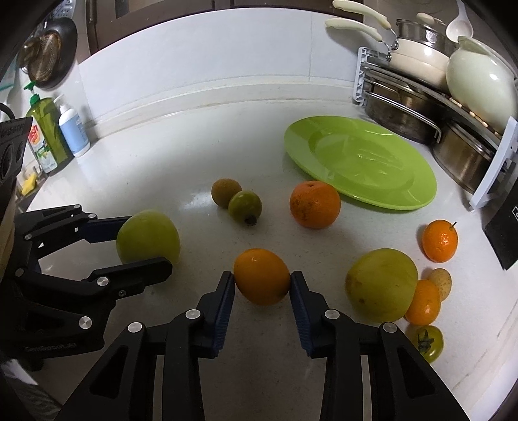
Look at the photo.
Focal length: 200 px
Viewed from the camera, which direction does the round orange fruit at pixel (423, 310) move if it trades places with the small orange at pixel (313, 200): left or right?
left
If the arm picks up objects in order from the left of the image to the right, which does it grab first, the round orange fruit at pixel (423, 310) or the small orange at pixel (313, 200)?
the small orange
